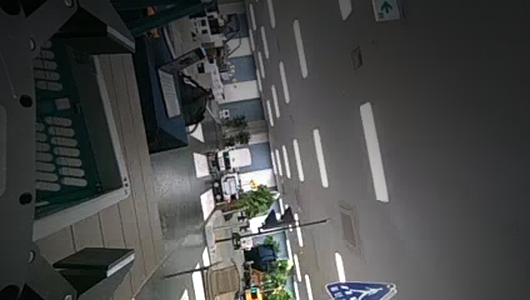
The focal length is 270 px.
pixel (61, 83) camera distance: 0.319 m
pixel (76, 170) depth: 0.335 m
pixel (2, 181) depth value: 0.086 m
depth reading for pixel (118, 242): 0.597 m
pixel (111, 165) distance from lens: 0.339 m
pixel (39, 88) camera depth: 0.311 m
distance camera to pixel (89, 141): 0.335 m
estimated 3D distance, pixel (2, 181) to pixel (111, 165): 0.276 m
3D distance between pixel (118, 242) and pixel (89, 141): 0.356 m
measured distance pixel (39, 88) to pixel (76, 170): 0.104 m
